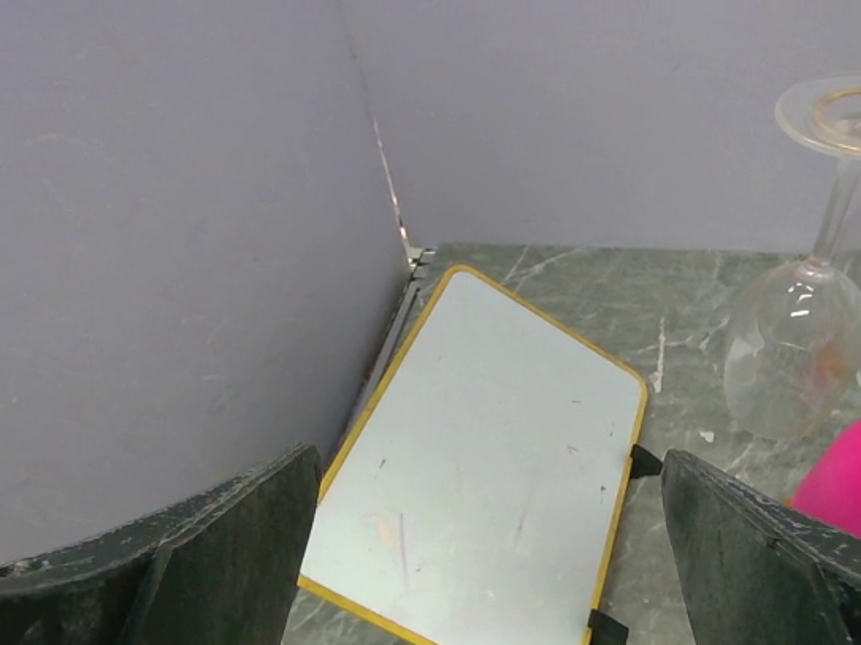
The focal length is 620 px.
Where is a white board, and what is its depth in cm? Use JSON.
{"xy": [462, 534], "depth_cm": 42.2}
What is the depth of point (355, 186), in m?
0.64
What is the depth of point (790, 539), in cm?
8.9
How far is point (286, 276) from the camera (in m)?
0.52
